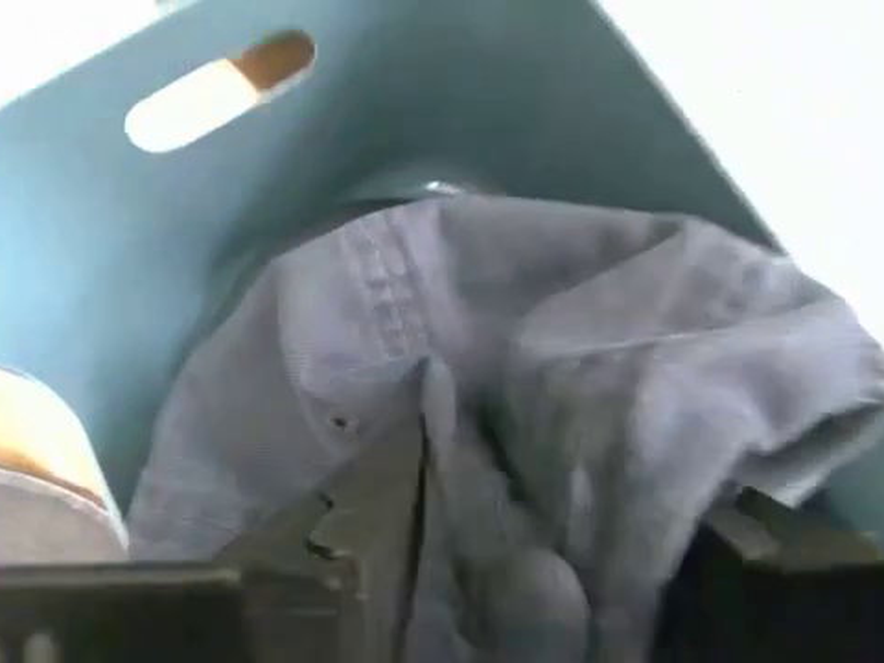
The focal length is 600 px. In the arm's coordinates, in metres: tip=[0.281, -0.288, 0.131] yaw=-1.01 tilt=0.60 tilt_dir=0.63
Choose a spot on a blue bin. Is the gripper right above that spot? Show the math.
Blue bin: pixel (85, 247)
Where the gripper would land: (501, 460)
Offset right in the picture: about -0.130 m
Offset up in the picture: about 0.062 m
Picture right, in the arm's axes = (cos(yaw), sin(yaw)) = (cos(-1.01), sin(-1.01)) = (0.532, -0.847)
Picture up, in the arm's axes = (-sin(yaw), cos(yaw)) = (0.847, 0.532)
Move = offset right * picture right + offset up * picture up = -0.130 * (0.532, -0.847) + 0.062 * (0.847, 0.532) = (-0.017, 0.143) m
Target = tip + move = (0.281, -0.288) + (-0.017, 0.143) = (0.264, -0.145) m
Length of the move = sqrt((-0.017)^2 + 0.143^2) = 0.144 m
Lined up (within 0.02 m)? 0.144 >= 0.02, so no
